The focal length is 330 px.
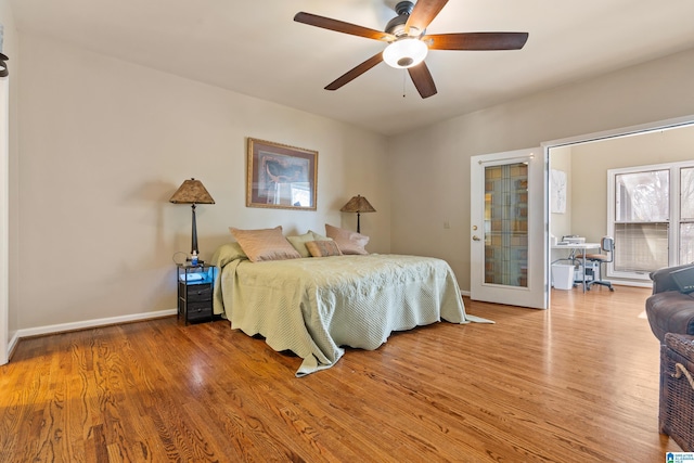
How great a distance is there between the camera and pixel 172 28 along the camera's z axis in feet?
8.89

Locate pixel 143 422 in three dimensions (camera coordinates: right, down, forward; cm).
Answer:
(-99, 93, 159)

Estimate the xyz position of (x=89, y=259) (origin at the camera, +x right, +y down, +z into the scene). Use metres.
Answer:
(-2.42, 0.27, 3.07)

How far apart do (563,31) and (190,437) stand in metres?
3.80

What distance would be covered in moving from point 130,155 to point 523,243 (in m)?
4.60

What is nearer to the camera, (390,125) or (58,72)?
(58,72)

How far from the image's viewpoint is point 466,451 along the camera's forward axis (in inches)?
54.6

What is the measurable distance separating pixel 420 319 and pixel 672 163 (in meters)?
5.50

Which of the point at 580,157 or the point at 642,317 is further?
the point at 580,157

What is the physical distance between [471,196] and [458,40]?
2.60 metres

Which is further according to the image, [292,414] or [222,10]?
[222,10]

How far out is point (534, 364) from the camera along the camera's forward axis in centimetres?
229

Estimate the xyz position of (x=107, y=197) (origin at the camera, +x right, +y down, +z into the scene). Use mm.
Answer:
(-2311, -325, 3154)

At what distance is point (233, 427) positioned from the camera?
5.08 feet

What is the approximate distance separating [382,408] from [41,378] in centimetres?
213

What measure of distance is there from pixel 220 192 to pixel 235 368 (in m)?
2.25

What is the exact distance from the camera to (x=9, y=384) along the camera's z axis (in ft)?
6.47

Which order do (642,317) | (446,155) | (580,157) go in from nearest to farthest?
(642,317) < (446,155) < (580,157)

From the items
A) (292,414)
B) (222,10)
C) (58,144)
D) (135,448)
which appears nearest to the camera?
(135,448)

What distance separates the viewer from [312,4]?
243 centimetres

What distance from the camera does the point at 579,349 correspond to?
2586mm

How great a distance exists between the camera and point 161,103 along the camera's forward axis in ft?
11.3

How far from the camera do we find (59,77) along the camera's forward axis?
2.94m
